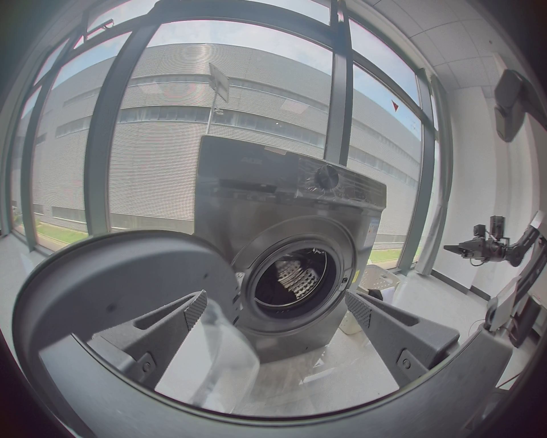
At what distance from the camera does point column 342, row 308 appear? I'd say 49.6 cm.
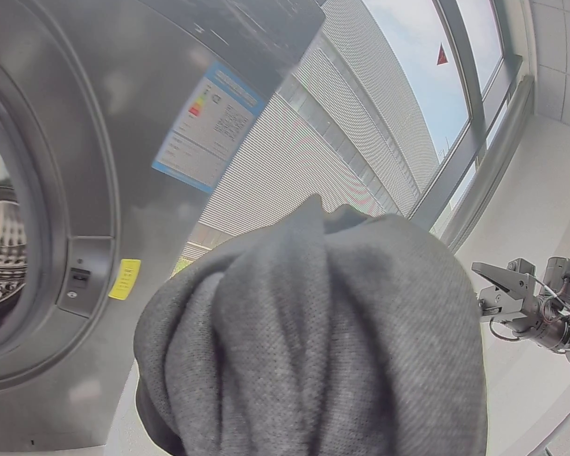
At what distance from the camera does point column 69, row 134 appear? I'd say 14.3 cm.
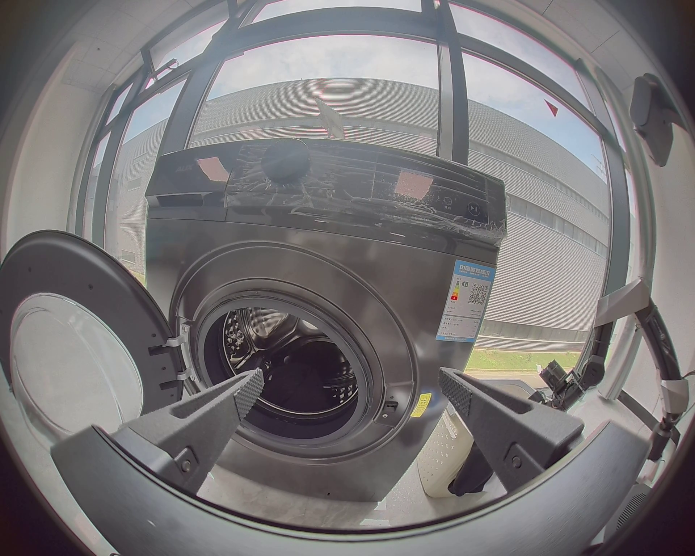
At what distance from the camera does point column 373, row 210 appear? I'd say 21.0 cm.
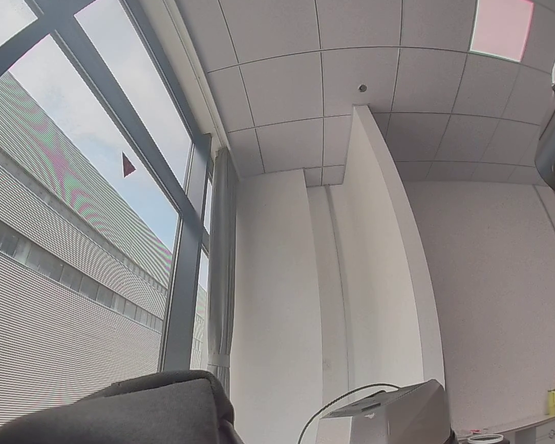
At what distance from the camera does point column 148, row 212 appear? I'd say 138.2 cm.
